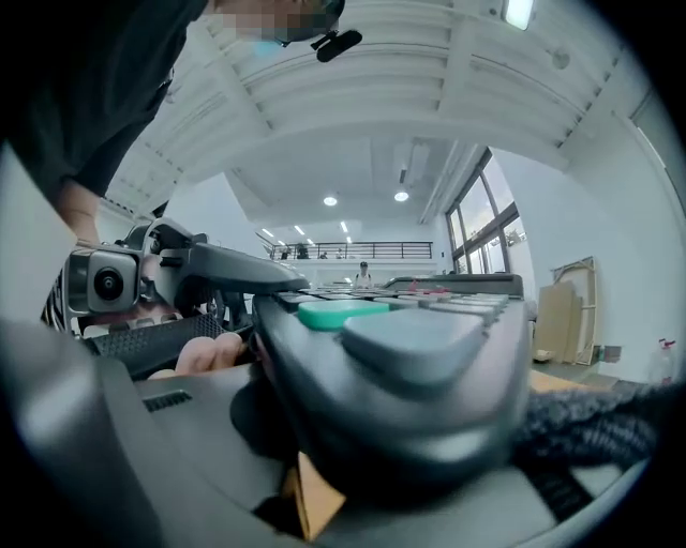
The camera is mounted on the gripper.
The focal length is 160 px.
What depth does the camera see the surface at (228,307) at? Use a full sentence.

From where the picture was taken, the surface at (228,307) is about 1.58m away.

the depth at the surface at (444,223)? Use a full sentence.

The depth of the surface at (444,223) is 5.50m.

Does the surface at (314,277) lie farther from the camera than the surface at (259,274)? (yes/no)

Yes.

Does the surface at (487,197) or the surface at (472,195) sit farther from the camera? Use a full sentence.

Seen from the camera, of the surface at (487,197) and the surface at (472,195) the further one is the surface at (472,195).

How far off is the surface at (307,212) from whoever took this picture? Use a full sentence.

The range from the camera to the surface at (307,212) is 7.08m.

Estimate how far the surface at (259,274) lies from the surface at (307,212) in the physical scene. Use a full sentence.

The surface at (307,212) and the surface at (259,274) sit about 7.63m from each other.

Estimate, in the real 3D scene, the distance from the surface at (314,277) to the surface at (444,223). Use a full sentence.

A string stretched from the surface at (314,277) to the surface at (444,223) would measure 5.89m.

